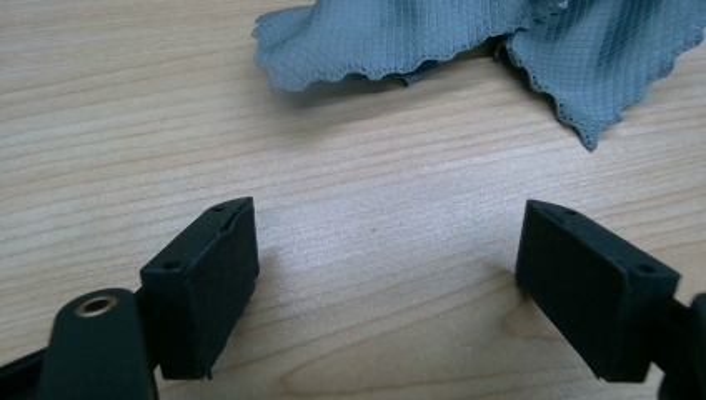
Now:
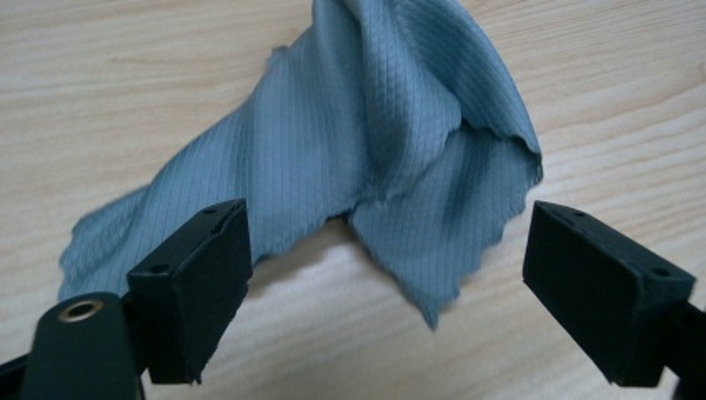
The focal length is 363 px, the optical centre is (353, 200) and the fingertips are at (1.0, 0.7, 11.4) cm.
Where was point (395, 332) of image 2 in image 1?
[551, 149]
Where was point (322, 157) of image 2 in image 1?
out of view
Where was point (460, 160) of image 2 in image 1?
[619, 4]
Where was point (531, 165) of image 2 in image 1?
out of view
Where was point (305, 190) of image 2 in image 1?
[466, 14]
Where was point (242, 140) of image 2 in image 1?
out of view
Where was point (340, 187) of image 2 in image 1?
[500, 14]
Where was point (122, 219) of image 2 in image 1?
[295, 18]
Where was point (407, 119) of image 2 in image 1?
out of view
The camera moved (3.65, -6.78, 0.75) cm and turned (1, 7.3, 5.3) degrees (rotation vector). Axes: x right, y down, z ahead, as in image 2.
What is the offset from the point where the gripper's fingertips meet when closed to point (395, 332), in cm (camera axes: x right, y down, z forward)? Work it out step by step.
In image 1: (551, 149)
Lens distortion: small
With the camera's turn undone = (551, 149) rotated by (-1, -7.3, -5.3) degrees = (489, 143)
Parallax in y = 143 - 332 = -189 px
Pixels from centre = 143 - 200 = -57 px
Depth = (focal length * move down - pixels from centre * move ahead) / parallax = (363 * (-6.78) - (-57) * 0.75) / (-189) = (-2461.14 - (-42.75)) / (-189) = -2418.39 / (-189) = 12.8 cm
Right of the camera = (x - centre x) * depth / focal length = (395 - 353) * 12.8 / 363 = 1.5 cm
Down from the camera = (y - centre y) * depth / focal length = (332 - 200) * 12.8 / 363 = 4.7 cm
From the fingertips = (right, down, depth) - fingertips = (1.5, 4.7, 12.8) - (1.0, 0.7, 11.4) = (0.5, 4.0, 1.4) cm
Would closing now pinch that exact spot? no
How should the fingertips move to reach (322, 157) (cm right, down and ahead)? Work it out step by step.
In image 1: out of view, so can't triangulate
Estimated depth ≈ 13.9 cm
Right of the camera = (x - centre x) * depth / focal length = (322 - 353) * 13.9 / 363 = -1.2 cm
Down from the camera = (y - centre y) * depth / focal length = (157 - 200) * 13.9 / 363 = -1.6 cm
From the fingertips = (right, down, depth) - fingertips = (-1.2, -1.6, 13.9) - (1.0, 0.7, 11.4) = (-2.2, -2.3, 2.5) cm
Would closing now pinch that exact spot? no
